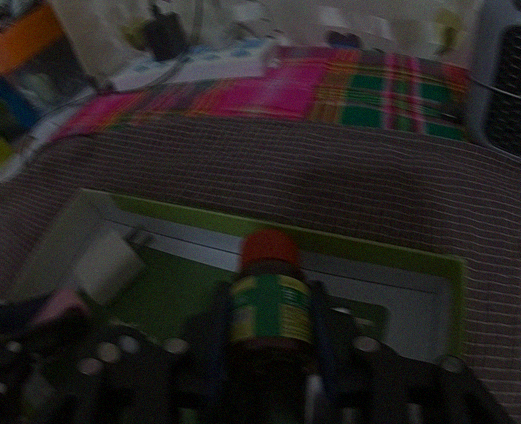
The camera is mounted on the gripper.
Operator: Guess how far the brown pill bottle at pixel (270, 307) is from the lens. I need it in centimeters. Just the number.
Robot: 9.5
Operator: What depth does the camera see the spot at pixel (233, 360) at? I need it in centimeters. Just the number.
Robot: 9.3
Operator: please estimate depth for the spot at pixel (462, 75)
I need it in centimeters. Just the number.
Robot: 25.8
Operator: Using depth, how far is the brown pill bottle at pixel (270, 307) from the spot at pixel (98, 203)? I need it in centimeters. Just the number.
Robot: 15.8
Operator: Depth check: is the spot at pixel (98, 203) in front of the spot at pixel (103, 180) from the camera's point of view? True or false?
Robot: true
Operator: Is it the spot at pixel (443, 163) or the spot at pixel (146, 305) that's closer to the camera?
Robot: spot at pixel (146, 305)
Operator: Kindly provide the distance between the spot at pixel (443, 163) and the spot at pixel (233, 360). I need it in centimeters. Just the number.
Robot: 18.5
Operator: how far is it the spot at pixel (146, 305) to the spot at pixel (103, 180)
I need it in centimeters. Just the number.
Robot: 14.5
